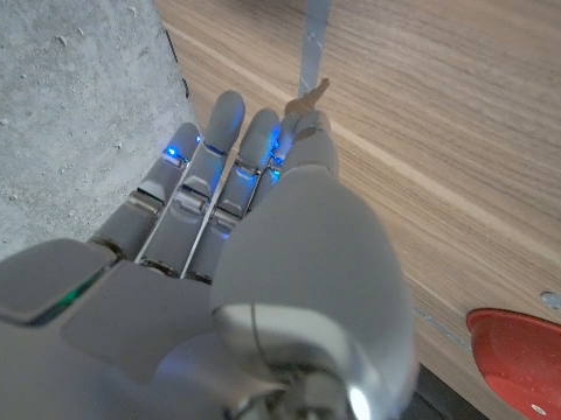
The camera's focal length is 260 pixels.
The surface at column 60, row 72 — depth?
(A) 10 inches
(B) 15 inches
A
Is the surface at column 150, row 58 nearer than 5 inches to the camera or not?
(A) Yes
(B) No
B
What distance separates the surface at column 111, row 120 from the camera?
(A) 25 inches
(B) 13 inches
B
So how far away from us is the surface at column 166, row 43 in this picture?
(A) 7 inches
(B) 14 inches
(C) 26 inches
B
